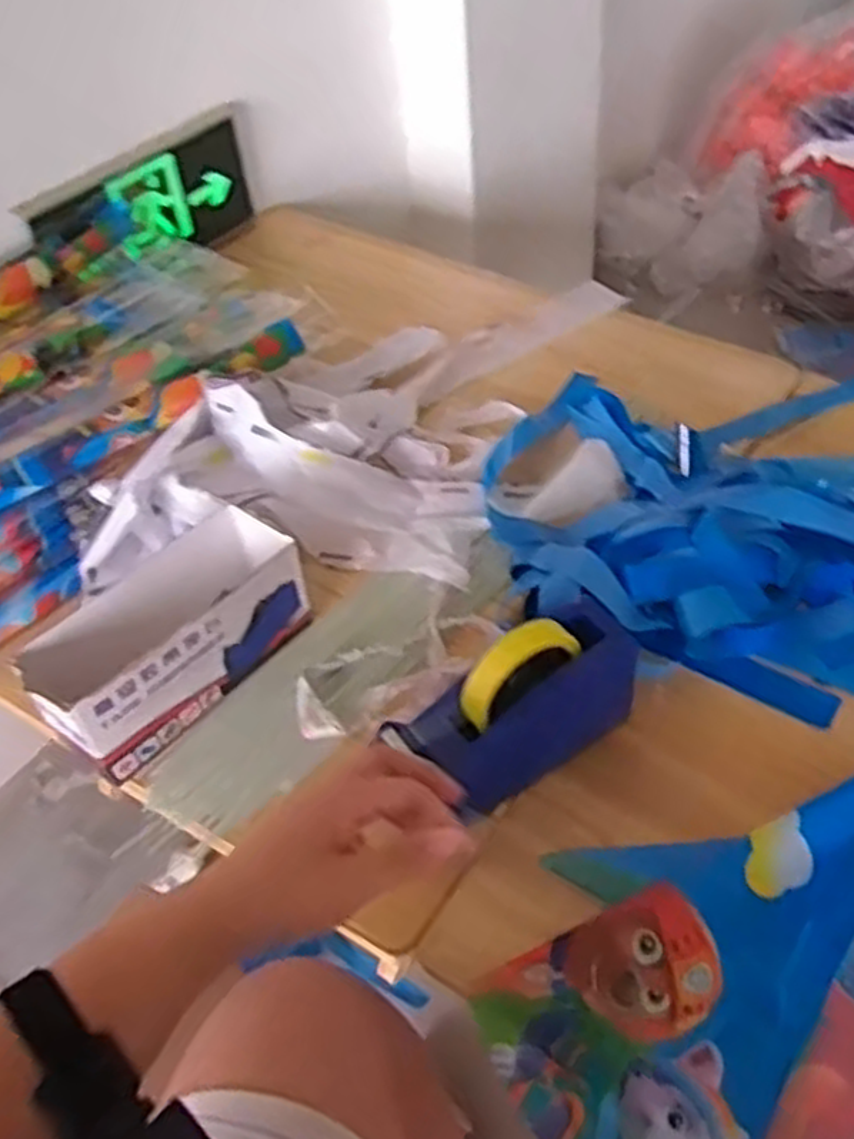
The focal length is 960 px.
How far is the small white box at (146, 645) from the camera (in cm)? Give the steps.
Endpoints: (55, 731), (284, 534)
Physical span ≈ 24.0 cm
Span in pixels = √((284 - 55)² + (731 - 534)²) = 302 px
Distance from the camera = focal length × physical span / span in pixels = 960 × 24.0 / 302 = 76.3 cm
